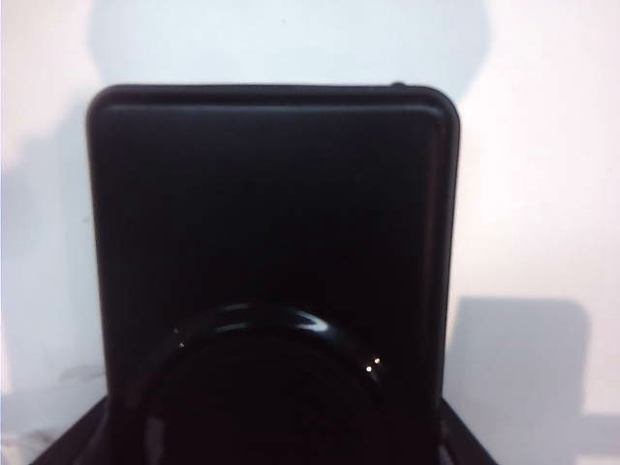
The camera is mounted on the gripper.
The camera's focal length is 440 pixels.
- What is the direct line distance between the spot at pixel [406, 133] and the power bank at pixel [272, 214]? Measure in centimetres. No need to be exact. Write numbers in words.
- three centimetres
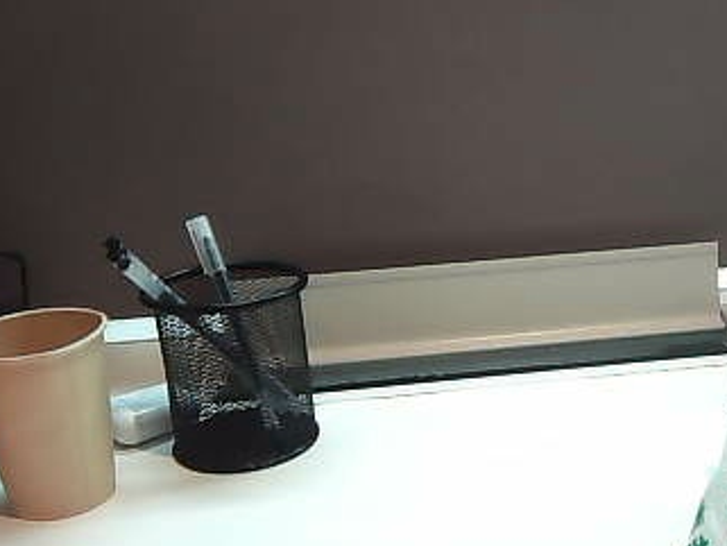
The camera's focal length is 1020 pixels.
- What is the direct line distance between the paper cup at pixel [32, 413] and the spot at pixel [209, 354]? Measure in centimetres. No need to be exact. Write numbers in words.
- nine centimetres
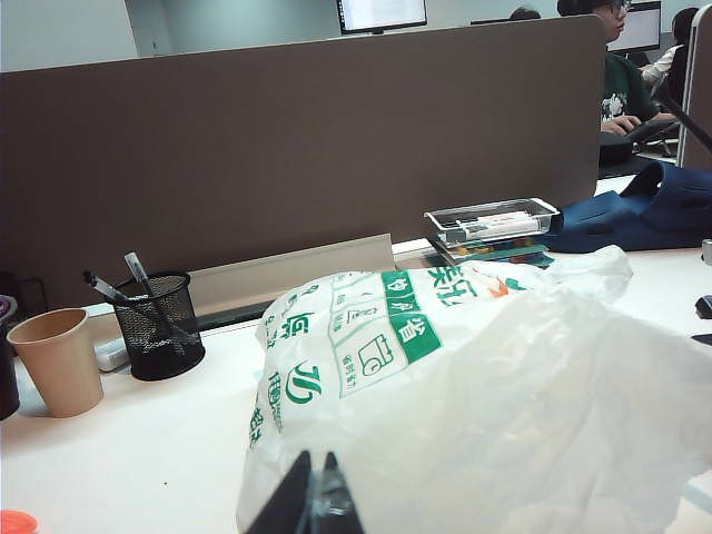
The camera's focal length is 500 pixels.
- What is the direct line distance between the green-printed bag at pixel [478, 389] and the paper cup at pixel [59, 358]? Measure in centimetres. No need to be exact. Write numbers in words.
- forty-two centimetres
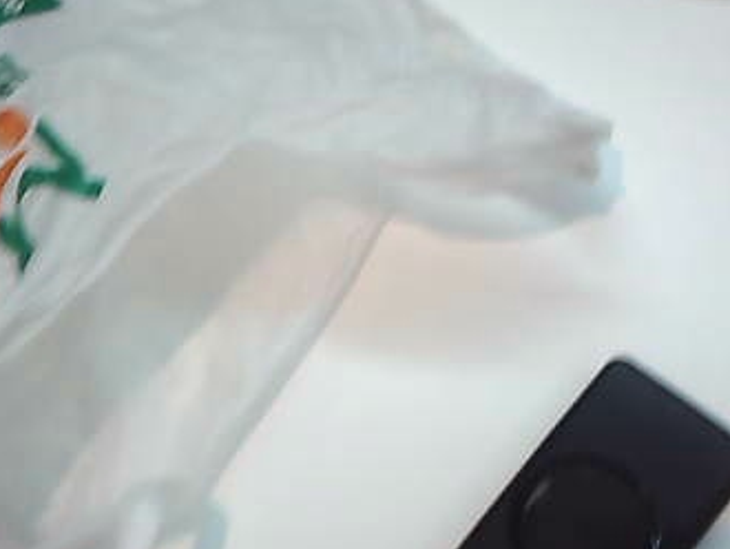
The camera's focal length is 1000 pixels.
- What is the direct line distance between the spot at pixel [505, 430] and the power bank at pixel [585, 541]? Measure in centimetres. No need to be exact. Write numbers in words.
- six centimetres
